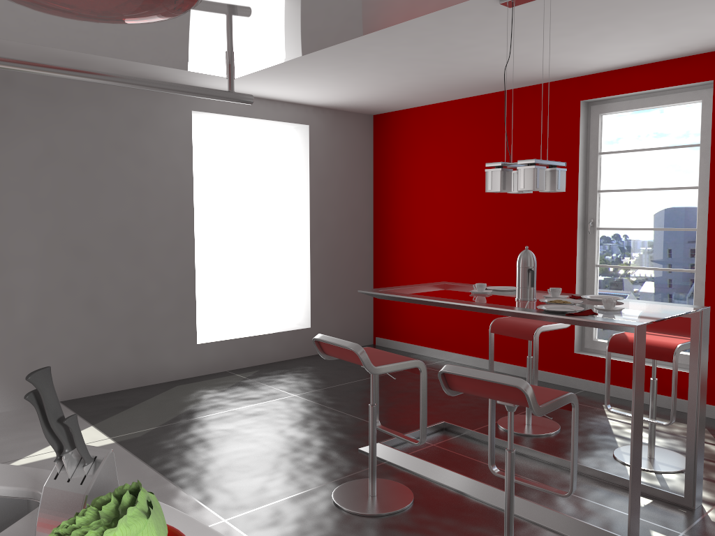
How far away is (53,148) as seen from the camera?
4764 mm

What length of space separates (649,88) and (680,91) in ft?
0.71

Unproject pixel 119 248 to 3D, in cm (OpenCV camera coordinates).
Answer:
(-198, -16, 514)

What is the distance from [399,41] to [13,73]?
285 centimetres

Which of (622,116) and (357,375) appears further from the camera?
(357,375)

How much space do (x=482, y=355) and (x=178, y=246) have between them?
9.92 ft

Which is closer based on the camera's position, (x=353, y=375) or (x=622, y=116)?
(x=622, y=116)

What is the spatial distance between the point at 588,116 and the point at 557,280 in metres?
1.40

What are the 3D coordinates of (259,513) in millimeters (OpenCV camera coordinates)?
(-479, 1198, 3023)

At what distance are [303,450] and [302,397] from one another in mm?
1161

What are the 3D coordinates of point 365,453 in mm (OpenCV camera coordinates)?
(49, 1138, 3787)

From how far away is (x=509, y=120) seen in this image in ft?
18.4

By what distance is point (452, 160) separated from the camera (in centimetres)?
612

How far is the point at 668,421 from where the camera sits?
439 centimetres

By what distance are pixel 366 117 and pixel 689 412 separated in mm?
4771

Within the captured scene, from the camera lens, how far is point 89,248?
499cm

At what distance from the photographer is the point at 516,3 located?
330 cm

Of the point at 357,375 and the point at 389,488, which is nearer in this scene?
the point at 389,488

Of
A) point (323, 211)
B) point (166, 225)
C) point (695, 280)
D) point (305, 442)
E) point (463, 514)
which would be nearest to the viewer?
point (463, 514)

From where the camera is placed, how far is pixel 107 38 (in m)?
0.67

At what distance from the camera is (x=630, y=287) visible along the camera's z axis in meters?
4.98

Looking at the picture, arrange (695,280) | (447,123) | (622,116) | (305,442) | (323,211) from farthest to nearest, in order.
(323,211), (447,123), (622,116), (695,280), (305,442)

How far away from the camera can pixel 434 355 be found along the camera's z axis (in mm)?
6414
